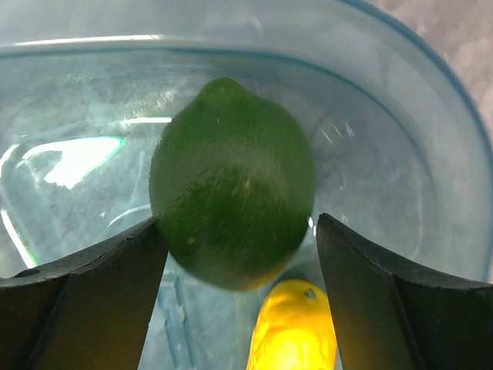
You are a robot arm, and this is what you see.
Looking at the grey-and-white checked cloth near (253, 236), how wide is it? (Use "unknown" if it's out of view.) unknown
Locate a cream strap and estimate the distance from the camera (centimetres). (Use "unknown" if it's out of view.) unknown
Judging by the image, how wide do you think the green fruit near (231, 181) is? (Use "unknown" if it's out of view.) 7.0 centimetres
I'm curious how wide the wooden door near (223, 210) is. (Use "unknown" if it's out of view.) unknown
